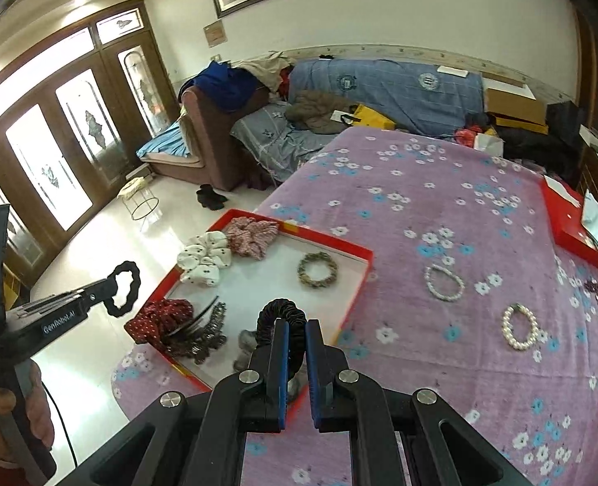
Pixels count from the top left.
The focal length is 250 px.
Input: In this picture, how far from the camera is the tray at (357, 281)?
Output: approx. 33.7 cm
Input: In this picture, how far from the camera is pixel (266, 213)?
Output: approx. 46.7 cm
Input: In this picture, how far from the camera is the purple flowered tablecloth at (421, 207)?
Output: approx. 42.9 cm
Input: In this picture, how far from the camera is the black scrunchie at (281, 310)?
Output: approx. 13.5 cm
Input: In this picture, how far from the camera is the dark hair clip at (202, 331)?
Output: approx. 27.6 cm
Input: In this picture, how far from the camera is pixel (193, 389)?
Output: approx. 25.9 cm
